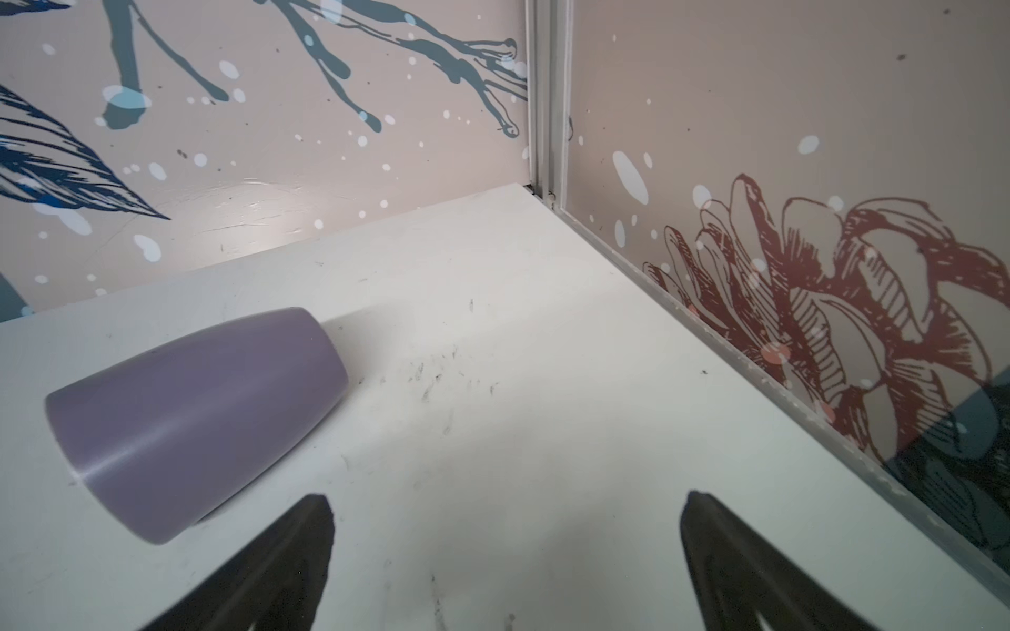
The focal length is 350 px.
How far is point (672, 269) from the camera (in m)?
0.34
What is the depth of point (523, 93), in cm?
43.1
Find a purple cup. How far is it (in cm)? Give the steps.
Location: (196, 416)
Opposite edges: (169, 342), (243, 489)
Size in the image = sqrt((243 - 169)^2 + (489 - 342)^2) = 165 px
True size ≈ 8.1 cm
Depth = focal length * true size / size in the image = 350 * 8.1 / 165 = 17.2 cm
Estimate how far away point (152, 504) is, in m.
0.16
